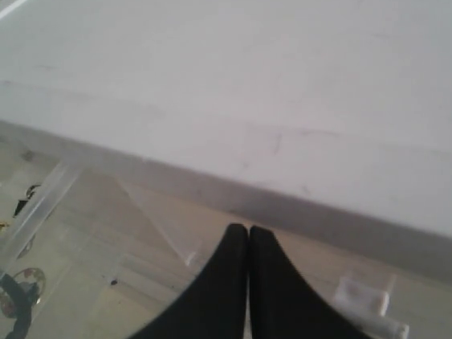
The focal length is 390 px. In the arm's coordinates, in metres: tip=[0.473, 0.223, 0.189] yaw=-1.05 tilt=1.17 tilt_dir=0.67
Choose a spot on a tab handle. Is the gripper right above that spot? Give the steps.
Tab handle: pixel (362, 296)
Going straight down, the gripper lands at: (253, 250)
Error right in the picture ≈ 0.028 m
Error up in the picture ≈ -0.009 m
Picture right, in the arm's axes = (cos(yaw), sin(yaw)) = (cos(-1.05), sin(-1.05)) = (0.498, -0.867)
Picture up, in the arm's axes = (-sin(yaw), cos(yaw)) = (0.867, 0.498)
Move = error right × picture right + error up × picture up = 0.028 × (0.498, -0.867) + (-0.009) × (0.867, 0.498) = (0.006, -0.029) m
Goal = tip + move = (0.473, 0.223) + (0.006, -0.029) = (0.479, 0.194) m
Distance to move = √(0.006² + (-0.029)²) = 0.030 m
Lined up (within 0.02 m)? 0.030 ≥ 0.02, so no
